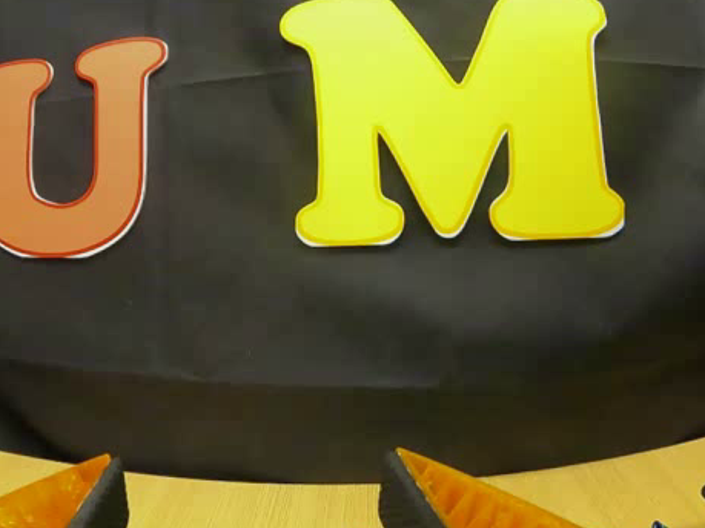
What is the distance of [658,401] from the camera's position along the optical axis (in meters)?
0.548

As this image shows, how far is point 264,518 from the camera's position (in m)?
0.463

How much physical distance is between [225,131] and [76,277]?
245 millimetres

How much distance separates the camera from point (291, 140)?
1.481 feet

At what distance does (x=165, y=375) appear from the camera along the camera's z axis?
1.663 feet

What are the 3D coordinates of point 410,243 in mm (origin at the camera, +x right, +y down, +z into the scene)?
(58, -22, 478)

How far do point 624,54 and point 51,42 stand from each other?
623mm

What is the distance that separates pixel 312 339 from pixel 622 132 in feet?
1.357

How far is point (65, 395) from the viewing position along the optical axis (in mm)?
510

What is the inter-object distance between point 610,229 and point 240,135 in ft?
1.306

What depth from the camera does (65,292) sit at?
477 millimetres

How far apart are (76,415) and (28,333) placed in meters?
0.133

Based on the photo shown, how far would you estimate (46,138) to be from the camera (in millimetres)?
437

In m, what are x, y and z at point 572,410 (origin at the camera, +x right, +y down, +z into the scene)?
(0.275, 0.202, 0.539)

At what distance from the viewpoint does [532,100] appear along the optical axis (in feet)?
1.439

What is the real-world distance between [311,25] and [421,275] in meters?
0.298

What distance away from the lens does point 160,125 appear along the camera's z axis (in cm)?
44.0

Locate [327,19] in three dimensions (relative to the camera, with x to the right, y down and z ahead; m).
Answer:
(-0.014, -0.265, 0.418)
